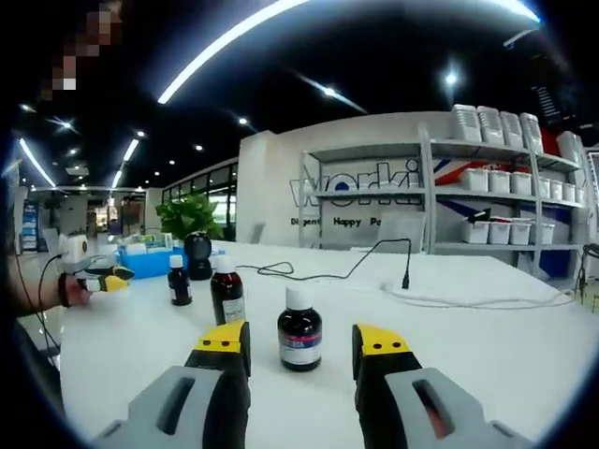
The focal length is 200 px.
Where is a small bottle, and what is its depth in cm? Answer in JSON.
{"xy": [300, 322], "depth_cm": 18.0}
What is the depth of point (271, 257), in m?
0.892
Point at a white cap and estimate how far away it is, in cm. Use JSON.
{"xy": [298, 301], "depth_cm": 18.2}
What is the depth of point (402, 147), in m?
2.000
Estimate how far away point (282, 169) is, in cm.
314.0
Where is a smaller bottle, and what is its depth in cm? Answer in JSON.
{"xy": [180, 287], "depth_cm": 31.8}
